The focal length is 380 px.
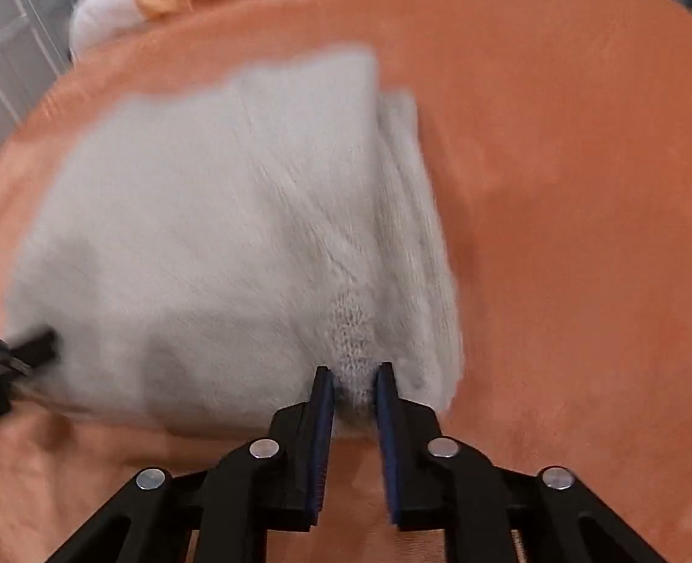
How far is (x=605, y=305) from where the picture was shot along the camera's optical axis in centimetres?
16.0

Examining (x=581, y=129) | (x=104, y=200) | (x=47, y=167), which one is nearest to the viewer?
(x=104, y=200)

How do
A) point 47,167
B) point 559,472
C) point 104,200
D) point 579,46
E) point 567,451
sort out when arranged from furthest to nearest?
point 47,167, point 579,46, point 104,200, point 567,451, point 559,472

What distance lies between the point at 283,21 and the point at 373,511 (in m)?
0.59

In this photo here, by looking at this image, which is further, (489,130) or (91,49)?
(91,49)

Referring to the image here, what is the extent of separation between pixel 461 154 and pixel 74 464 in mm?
317

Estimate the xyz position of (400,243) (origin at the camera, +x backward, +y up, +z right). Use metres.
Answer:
(-0.147, 0.015, 0.021)

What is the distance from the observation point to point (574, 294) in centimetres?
16.8

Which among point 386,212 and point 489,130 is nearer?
point 386,212

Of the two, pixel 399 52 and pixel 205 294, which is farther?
pixel 399 52

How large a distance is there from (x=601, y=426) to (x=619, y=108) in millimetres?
272

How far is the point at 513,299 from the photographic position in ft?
0.57

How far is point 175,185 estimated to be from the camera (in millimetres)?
178

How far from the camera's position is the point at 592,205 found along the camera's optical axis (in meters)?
0.19

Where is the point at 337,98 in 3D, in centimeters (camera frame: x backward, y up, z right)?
(-19.3, 10.2, -0.5)

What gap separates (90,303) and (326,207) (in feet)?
0.40

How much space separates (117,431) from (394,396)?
0.547 feet

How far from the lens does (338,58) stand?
0.721 ft

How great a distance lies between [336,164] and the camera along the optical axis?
164mm

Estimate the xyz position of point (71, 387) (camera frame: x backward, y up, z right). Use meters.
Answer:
(-0.141, -0.051, -0.132)

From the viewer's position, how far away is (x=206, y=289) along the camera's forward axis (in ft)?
0.47

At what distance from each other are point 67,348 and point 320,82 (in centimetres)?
20.2

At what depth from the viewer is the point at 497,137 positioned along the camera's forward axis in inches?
9.30
